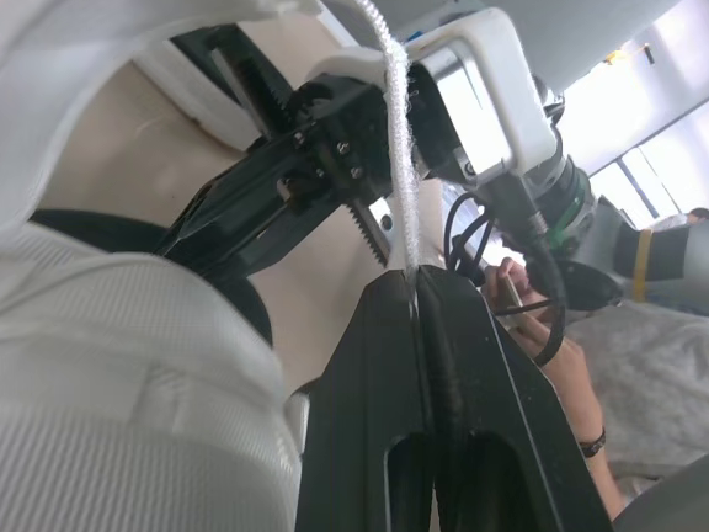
Looking through the camera, point (676, 381) is about 80.1 centimetres away.
The segment joining point (241, 235) and point (192, 480) has a length of 8.9 centimetres.
Along the camera's viewing axis, point (192, 480) is 8.2 centimetres out.
In this image, the depth of point (591, 347) is roughly 88.8 centimetres.
The straight-line distance between point (591, 347) and point (607, 402) is 10.2 centimetres.
From where the picture was taken, point (41, 325) is about 9.1 centimetres away.
Between point (241, 235) and point (165, 382), the lens is nearest to point (165, 382).
Point (607, 402) appears at a camera distance of 83.3 centimetres.
